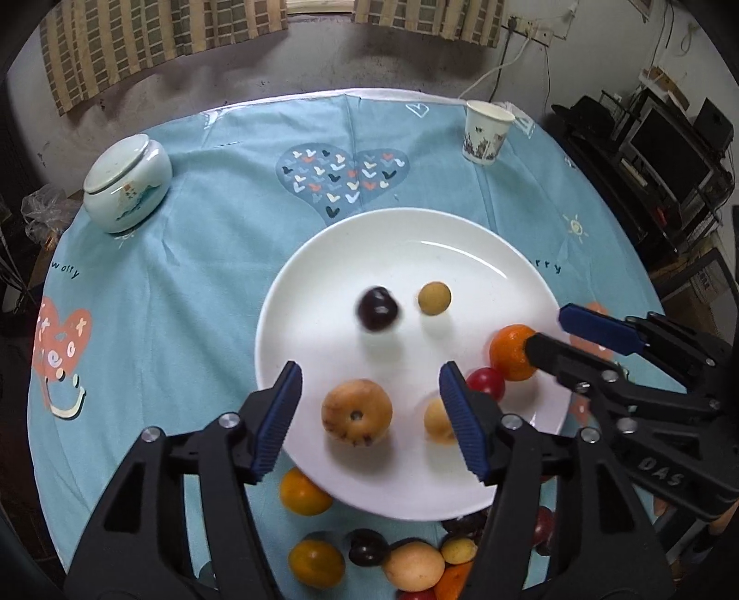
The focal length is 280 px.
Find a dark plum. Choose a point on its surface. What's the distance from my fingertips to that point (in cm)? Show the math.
Where the fingertips would meet: pixel (369, 367), depth ≈ 13.1 cm
Dark plum: pixel (378, 308), depth ≈ 20.7 cm
Forward = object depth - fingertip depth = 20.7 - 13.1 = 7.6 cm
Right of the fingertips ≈ 0.6 cm
Down from the fingertips ≈ -2.4 cm
Straight-line distance = √(forward² + right² + down²) = √(7.6² + 0.6² + (-2.4)²) = 8.0 cm
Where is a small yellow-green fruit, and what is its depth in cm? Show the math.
Location: (434, 299)
Opposite edges: (417, 298), (451, 298)
Size in pixels = 451 - 417 = 34 px
Actual size ≈ 2.7 cm
Depth = focal length · actual size / size in pixels = 280 · 2.7 / 34 = 22.2 cm
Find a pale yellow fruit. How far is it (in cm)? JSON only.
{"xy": [437, 420], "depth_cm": 17.3}
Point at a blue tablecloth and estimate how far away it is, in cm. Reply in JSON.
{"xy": [208, 286], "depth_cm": 23.2}
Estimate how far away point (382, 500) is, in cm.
14.6
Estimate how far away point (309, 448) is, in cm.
16.2
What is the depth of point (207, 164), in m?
0.313
